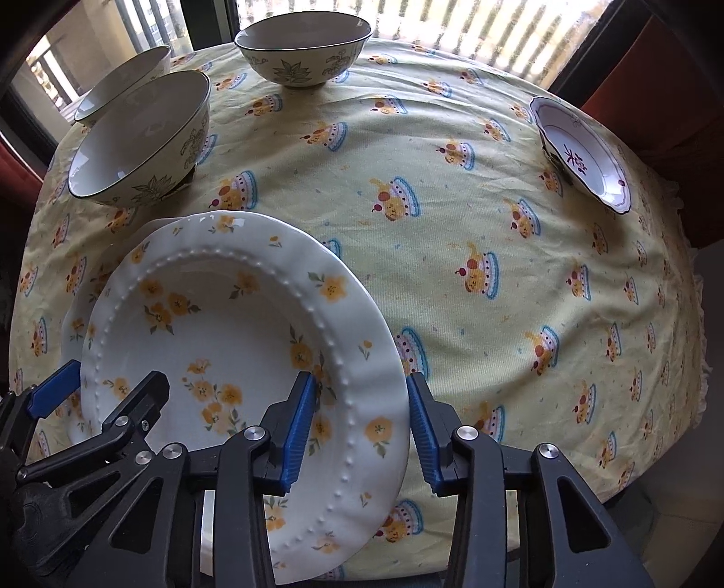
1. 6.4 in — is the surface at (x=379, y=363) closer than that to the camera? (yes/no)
yes
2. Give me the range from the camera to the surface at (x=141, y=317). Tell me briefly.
Along the camera's viewing axis, the surface at (x=141, y=317) is 12.8 cm out.
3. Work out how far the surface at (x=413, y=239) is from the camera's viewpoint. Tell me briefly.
Looking through the camera, the surface at (x=413, y=239) is about 18.6 cm away.
